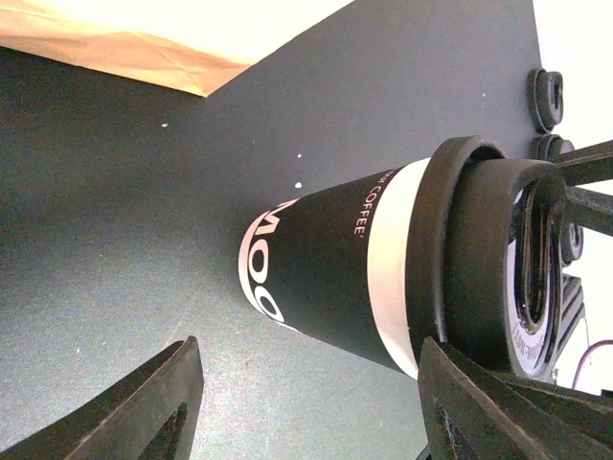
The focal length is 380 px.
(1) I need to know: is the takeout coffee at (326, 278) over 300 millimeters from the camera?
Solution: No.
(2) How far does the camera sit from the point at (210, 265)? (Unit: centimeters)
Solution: That's 17.9 centimeters.
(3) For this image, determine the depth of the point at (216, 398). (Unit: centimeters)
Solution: Close to 17.8 centimeters.
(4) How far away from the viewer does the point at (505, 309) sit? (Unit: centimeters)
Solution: Roughly 9.0 centimeters.
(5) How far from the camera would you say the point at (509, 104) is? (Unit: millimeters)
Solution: I'd estimate 438 millimeters.
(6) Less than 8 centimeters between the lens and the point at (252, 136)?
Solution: No.
